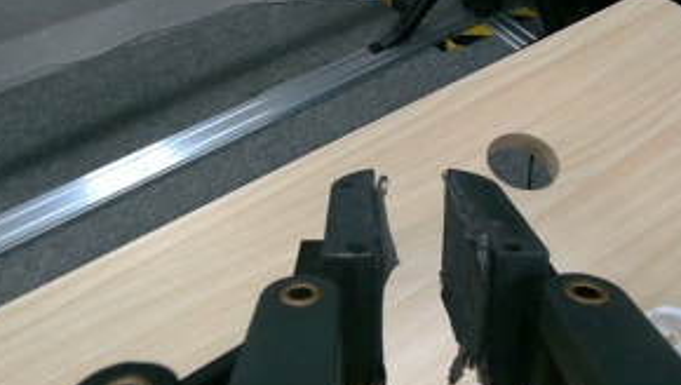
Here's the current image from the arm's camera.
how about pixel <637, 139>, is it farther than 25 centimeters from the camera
yes
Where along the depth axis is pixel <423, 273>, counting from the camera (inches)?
11.6
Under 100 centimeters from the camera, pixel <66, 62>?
no
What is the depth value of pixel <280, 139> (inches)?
46.3
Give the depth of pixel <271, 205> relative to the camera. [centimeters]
32.4
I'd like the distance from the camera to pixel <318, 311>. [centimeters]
6.8
